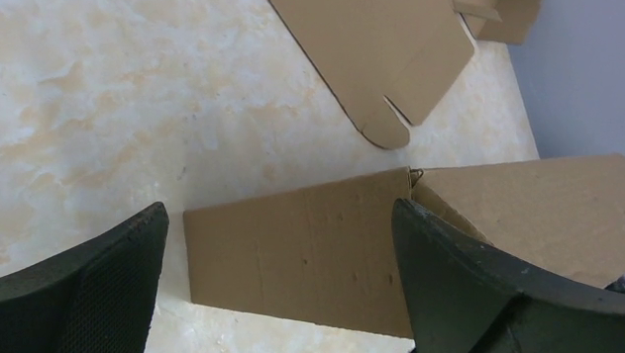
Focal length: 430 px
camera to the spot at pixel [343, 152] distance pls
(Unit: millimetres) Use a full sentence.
The range from the camera to the spot at pixel [343, 152] is 397 millimetres.
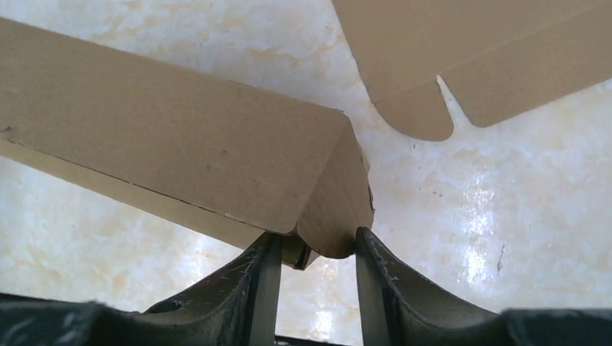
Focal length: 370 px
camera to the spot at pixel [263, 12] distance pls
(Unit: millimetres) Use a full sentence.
The range from the camera to the spot at pixel [263, 12] is 350 millimetres.
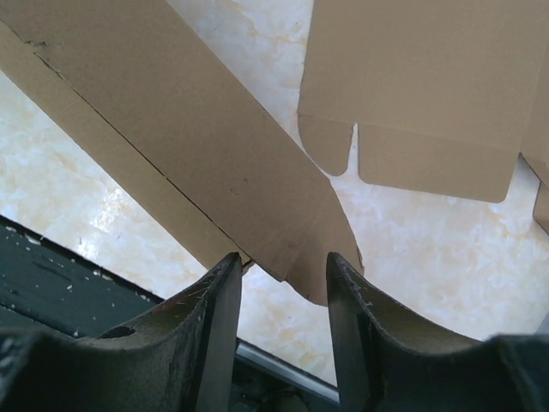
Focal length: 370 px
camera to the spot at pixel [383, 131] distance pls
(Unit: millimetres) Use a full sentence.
The range from the camera to the spot at pixel [383, 131] is 363 millimetres.
